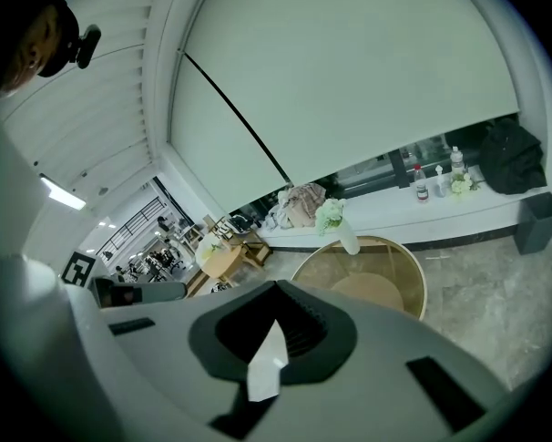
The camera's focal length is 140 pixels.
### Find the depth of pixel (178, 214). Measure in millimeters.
4372

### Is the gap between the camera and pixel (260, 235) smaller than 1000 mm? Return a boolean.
False

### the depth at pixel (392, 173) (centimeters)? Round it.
81

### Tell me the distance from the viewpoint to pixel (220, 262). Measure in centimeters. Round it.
162

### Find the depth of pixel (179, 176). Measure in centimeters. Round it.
221

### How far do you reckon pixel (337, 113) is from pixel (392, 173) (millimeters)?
609

